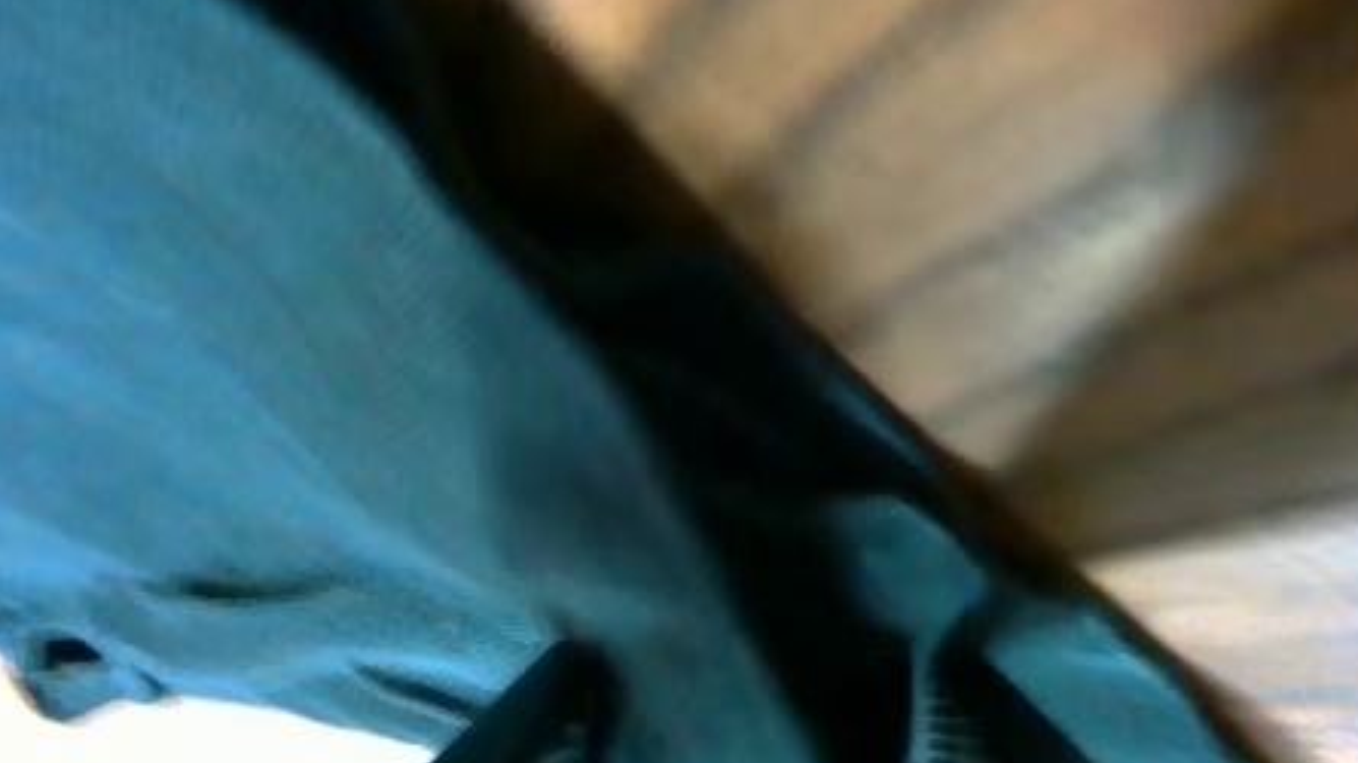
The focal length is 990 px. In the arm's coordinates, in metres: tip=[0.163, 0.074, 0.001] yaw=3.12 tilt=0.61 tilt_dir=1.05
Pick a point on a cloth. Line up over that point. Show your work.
Cloth: pixel (215, 431)
Where the gripper would land: (758, 695)
Gap right in the image ≈ -0.060 m
Gap up in the image ≈ 0.010 m
Image right, in the arm's axes = (cos(yaw), sin(yaw)) = (cos(3.12), sin(3.12)) = (-1.000, 0.022)
Image up, in the arm's axes = (-sin(yaw), cos(yaw)) = (-0.022, -1.000)
Move = gap right · image right + gap up · image up = -0.060 · (-1.000, 0.022) + 0.010 · (-0.022, -1.000) = (0.060, -0.011) m
Target = tip + move = (0.163, 0.074) + (0.060, -0.011) = (0.223, 0.063) m
Length of the move = √(0.060² + (-0.011)²) = 0.061 m
Lined up already (within 0.02 m)? 0.061 ≥ 0.02, so no
